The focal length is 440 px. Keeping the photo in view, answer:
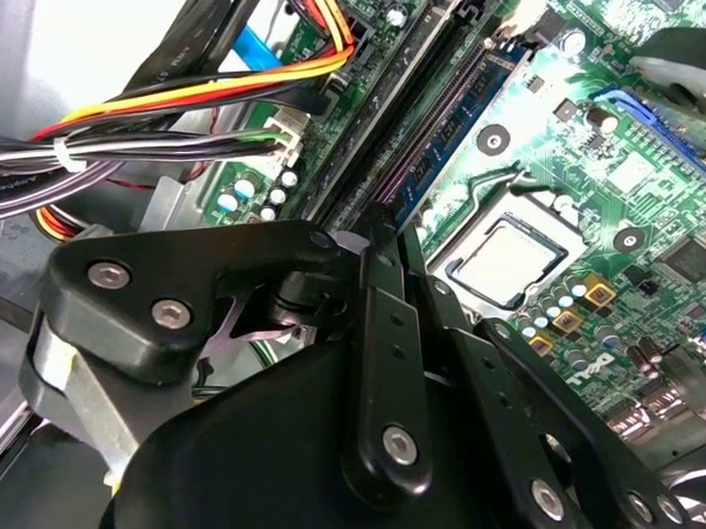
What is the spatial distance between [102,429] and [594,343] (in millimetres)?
213

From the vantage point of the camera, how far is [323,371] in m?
0.08

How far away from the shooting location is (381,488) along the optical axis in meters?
0.06

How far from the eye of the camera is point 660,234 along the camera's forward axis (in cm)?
17.9

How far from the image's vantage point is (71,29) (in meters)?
0.17

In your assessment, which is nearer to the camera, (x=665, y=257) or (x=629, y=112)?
(x=629, y=112)

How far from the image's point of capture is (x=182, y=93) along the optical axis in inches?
4.24

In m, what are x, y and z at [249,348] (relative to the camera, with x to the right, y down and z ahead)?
(-0.056, 0.048, 0.240)

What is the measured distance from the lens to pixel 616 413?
9.29 inches

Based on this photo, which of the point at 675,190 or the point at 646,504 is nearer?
the point at 646,504

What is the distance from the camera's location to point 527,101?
0.503 ft

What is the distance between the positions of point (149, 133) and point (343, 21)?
0.06 m

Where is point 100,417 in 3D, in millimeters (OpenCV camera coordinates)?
(-41, 26, 71)

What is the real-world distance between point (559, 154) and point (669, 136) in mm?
34

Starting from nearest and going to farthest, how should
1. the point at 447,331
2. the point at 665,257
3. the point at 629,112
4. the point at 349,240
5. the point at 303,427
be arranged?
the point at 303,427
the point at 447,331
the point at 349,240
the point at 629,112
the point at 665,257

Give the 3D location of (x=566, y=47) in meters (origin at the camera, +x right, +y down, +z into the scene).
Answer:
(0.071, -0.071, 0.143)

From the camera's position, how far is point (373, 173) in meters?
0.17

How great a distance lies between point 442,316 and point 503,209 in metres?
0.08

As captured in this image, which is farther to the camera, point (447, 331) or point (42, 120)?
point (42, 120)

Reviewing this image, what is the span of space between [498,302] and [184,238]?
146mm

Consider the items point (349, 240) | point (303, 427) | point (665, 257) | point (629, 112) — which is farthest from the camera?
point (665, 257)

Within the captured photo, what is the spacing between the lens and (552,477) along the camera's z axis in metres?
0.07

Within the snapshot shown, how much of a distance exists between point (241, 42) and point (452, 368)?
0.10 meters
